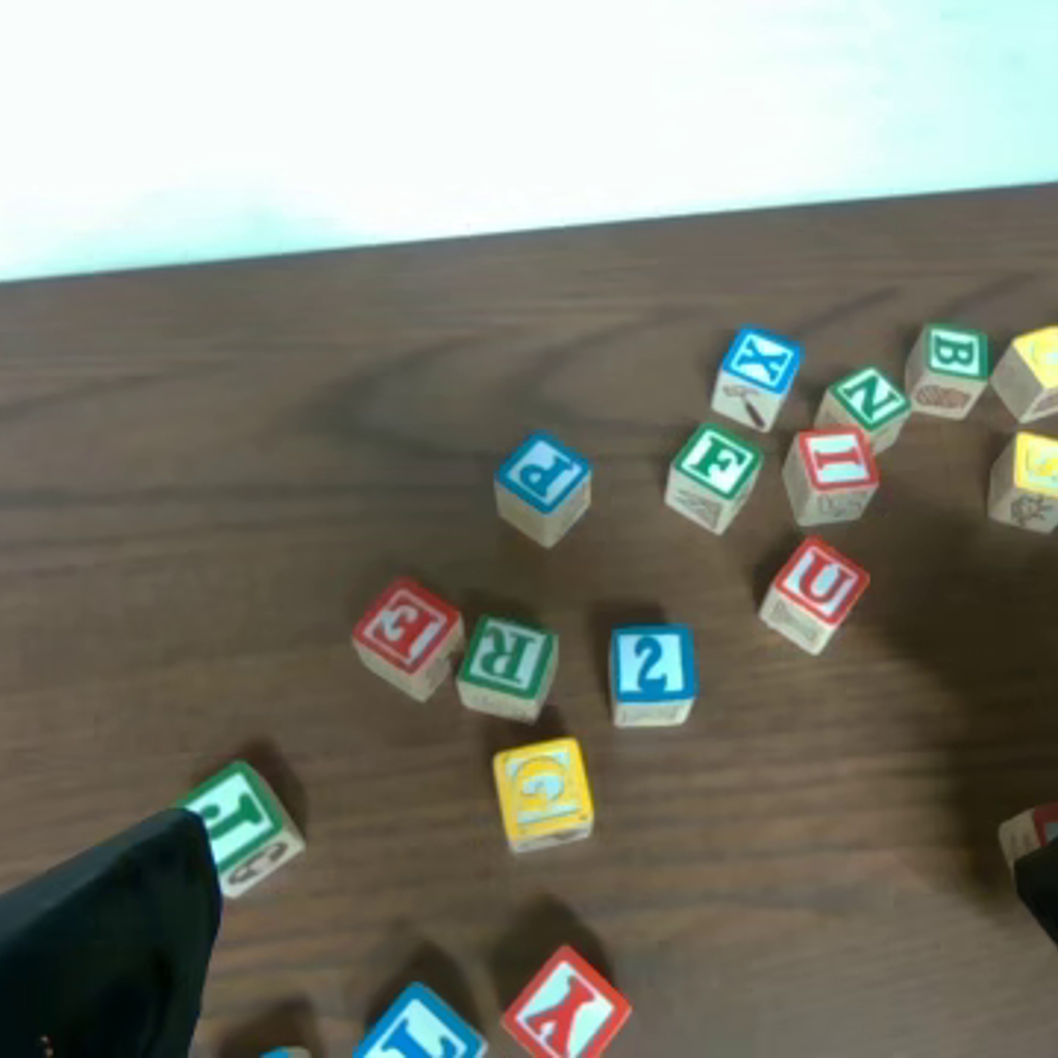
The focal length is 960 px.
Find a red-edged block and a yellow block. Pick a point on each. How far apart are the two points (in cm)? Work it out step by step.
Red-edged block: at (407, 636), depth ≈ 35.0 cm
Yellow block: at (545, 789), depth ≈ 32.9 cm
Gap across the image ≈ 7.3 cm
Depth gap = 35.0 − 32.9 = 2.1 cm
Straight-line distance = √(gap across the image² + depth gap²) = √(7.3² + 2.1²) = 7.6 cm
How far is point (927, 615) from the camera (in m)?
0.410
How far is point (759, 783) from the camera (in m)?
0.368
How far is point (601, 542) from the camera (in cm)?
41.1
